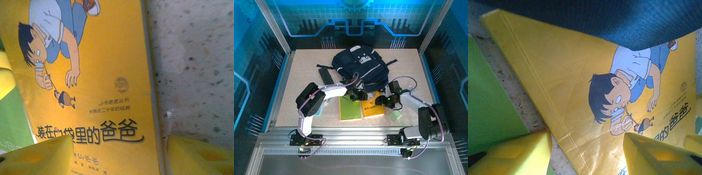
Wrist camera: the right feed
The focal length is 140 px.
Tell me: point <681, 101> or the yellow book near <574, 83>, which is nearer the camera?
Answer: The yellow book near <574, 83>.
Roughly how far is the yellow book near <574, 83> from point <681, 101> in the actual scene (mm)? Write numbers in words.
Answer: One hundred twenty-eight millimetres.
Point <537, 128>: less than 70 millimetres from camera?
Answer: Nope.
What is the true 3D distance from point <668, 155> to point <655, 105> (mm)? Write numbers in words.
Answer: Sixty-eight millimetres.
Could you estimate how far point <655, 105> is from the camera (mm)? Write numbers in words.
Answer: One hundred twenty-nine millimetres.
How much farther from the camera is point <628, 131> than point <668, 155> (mm)? Write numbers in words.
Answer: Fifty-five millimetres.
